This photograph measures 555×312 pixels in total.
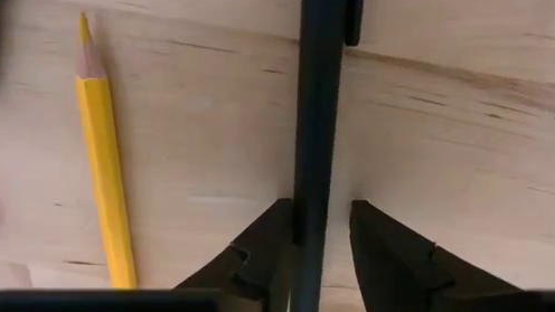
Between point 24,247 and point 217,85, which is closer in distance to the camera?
point 217,85

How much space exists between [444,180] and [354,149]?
2.5 centimetres

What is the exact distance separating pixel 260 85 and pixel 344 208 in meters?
0.04

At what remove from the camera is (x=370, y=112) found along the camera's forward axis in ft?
0.27

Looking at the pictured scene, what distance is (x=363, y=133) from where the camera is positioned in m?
0.09

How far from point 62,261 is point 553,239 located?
0.14 m

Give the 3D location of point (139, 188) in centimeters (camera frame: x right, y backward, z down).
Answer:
(-3.7, -9.8, 0.9)

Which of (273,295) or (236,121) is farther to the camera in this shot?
(236,121)

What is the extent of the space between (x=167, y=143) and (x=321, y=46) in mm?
45

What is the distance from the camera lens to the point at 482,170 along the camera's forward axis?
3.46 inches

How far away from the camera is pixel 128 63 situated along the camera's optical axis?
83 mm

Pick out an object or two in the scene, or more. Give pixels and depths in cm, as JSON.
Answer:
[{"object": "yellow pencil", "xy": [107, 160], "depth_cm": 9.3}]

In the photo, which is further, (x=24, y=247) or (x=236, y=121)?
(x=24, y=247)

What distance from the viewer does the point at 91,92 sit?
0.09 metres

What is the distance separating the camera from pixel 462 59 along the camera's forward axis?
7.7cm

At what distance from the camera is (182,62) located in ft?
0.27

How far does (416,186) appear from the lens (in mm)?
91

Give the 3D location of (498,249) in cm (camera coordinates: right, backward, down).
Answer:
(6.1, -9.8, 2.6)
